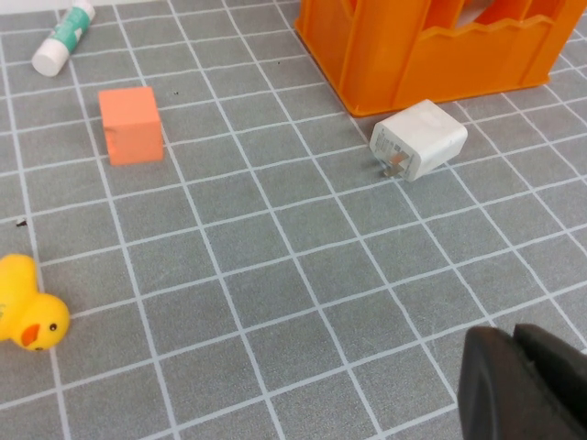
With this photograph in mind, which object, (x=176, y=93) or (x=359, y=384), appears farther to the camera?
(x=176, y=93)

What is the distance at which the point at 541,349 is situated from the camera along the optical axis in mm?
98

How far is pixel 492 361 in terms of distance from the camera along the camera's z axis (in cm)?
9.3

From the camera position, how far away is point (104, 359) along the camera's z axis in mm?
299

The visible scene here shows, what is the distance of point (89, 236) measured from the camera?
347 millimetres

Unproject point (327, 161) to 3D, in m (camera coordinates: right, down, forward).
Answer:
(0.028, -0.051, 0.415)

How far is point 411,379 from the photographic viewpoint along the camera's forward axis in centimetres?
31.3

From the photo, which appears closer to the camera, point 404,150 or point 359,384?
point 359,384

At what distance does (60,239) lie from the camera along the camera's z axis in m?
0.343

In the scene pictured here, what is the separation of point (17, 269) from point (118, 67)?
0.228m

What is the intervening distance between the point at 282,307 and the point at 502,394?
0.253 meters

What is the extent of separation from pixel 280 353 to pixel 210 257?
0.254ft

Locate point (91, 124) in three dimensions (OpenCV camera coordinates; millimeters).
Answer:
(-146, -77, 409)

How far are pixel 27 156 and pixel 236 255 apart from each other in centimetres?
16.2

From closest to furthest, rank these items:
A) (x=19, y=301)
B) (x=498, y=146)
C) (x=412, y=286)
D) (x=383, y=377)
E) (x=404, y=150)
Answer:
(x=19, y=301) → (x=383, y=377) → (x=412, y=286) → (x=404, y=150) → (x=498, y=146)

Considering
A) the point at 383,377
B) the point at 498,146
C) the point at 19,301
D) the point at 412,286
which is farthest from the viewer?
the point at 498,146

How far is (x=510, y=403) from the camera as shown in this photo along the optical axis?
8.0 cm

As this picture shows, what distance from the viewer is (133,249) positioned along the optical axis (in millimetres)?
345

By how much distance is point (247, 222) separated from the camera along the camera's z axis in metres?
0.369

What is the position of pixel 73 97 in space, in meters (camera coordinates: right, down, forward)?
(-0.165, -0.100, 0.424)

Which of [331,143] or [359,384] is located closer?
[359,384]

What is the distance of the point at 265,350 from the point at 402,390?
0.079m

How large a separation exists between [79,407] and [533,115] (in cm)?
41.7
